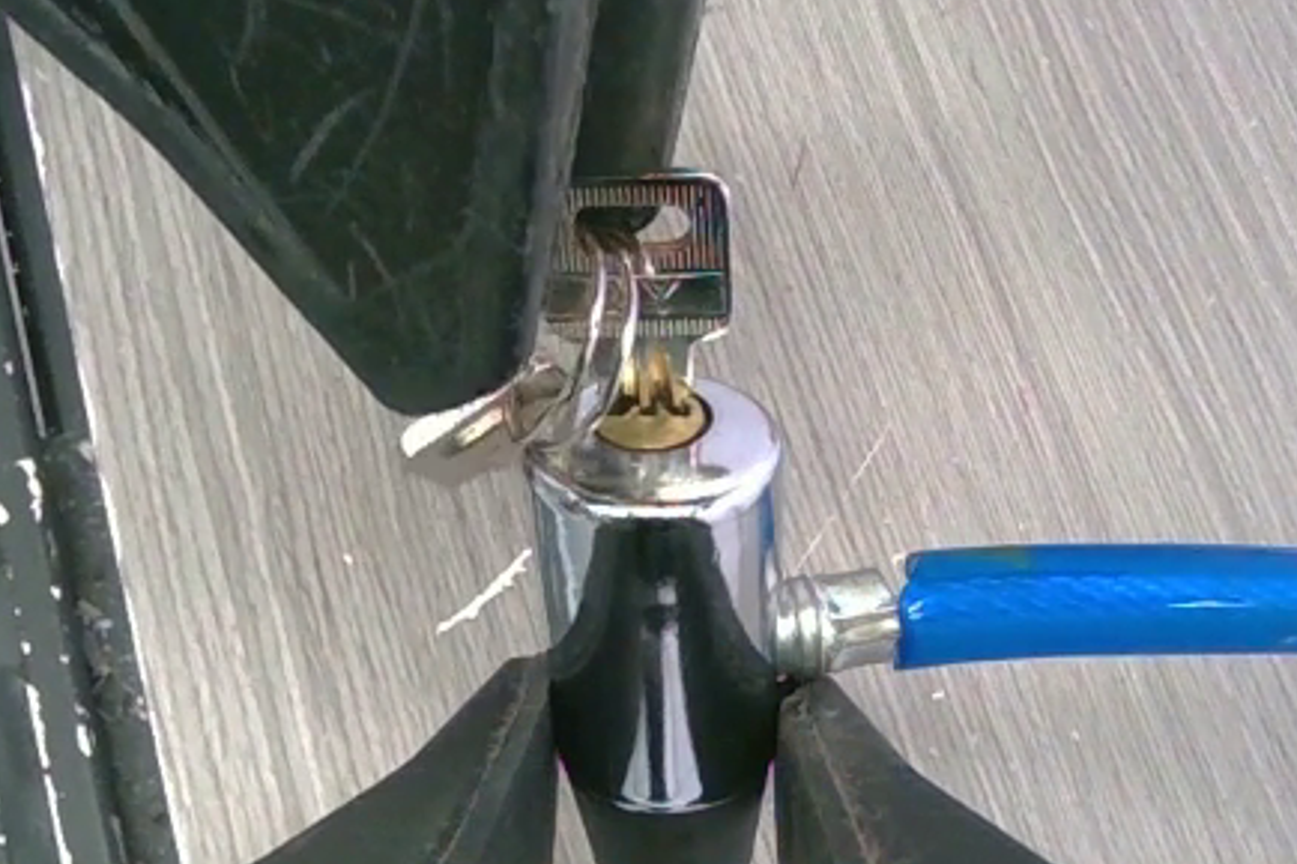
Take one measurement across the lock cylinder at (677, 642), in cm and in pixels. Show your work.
Physical size ≈ 2.1 cm
Opposite edges: (554, 642), (772, 642)
Size in the image = 772 - 554 = 218 px
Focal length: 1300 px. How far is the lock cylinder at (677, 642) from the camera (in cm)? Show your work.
Distance = focal length × physical size / size in the image = 1300 × 2.1 / 218 = 12.5 cm
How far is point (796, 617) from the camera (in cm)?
13.1
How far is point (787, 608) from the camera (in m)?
0.131
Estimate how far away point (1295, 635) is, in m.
0.144
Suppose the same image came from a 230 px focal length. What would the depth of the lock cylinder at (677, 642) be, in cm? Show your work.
Distance = focal length × physical size / size in the image = 230 × 2.1 / 218 = 2.2 cm
